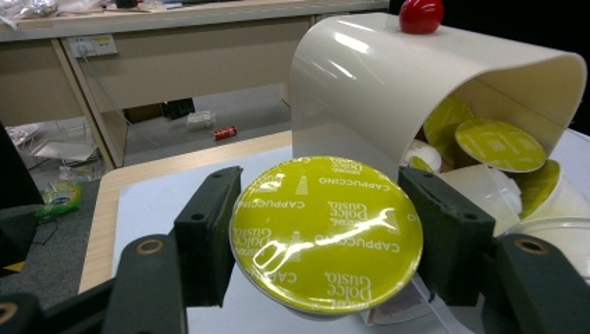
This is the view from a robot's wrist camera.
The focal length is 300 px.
Q1. What depth would a depth sensor at the camera report for the spot at (x=39, y=238)? A rough figure will do. Spell it out.
A1. one hundred twenty-five centimetres

Q2. Tell me the distance from the viewpoint to the spot at (x=169, y=159). A rough figure will do. Spell it out.
A2. fifty centimetres

Q3. How far is the spot at (x=238, y=280) from where the picture was taken? A rough figure will do. Spell it out.
A3. twenty-nine centimetres

Q4. Measured from the camera, is the spot at (x=206, y=125) farther than the spot at (x=494, y=203)? Answer yes or no.
A4. yes

Q5. Report the depth value at the spot at (x=445, y=141). A rough figure will do. Spell it out.
A5. twenty-two centimetres

Q6. Find the distance between the spot at (x=166, y=185) and the spot at (x=206, y=125). A rough figure will do. Spell it out.
A6. one hundred sixty-six centimetres

Q7. Tell me how far into the scene the spot at (x=166, y=185) sits, measured from the camera. A rough figure will do. Spell it out.
A7. forty-two centimetres

